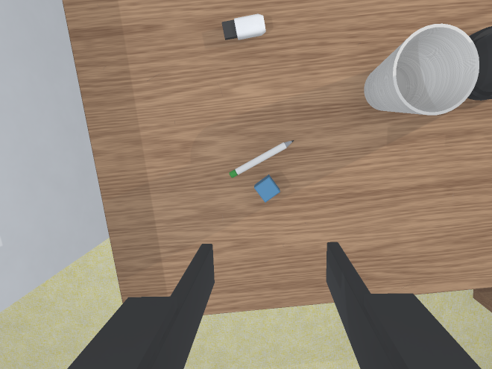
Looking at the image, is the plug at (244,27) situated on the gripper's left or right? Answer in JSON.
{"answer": "left"}
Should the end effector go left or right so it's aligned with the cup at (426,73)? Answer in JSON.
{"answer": "right"}
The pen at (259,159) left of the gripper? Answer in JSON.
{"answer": true}
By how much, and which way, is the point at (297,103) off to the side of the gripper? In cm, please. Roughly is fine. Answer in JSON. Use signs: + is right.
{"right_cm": 4}
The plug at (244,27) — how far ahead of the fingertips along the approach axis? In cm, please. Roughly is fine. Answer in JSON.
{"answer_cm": 23}
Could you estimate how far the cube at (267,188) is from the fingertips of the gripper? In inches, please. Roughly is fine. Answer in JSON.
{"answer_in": 9}
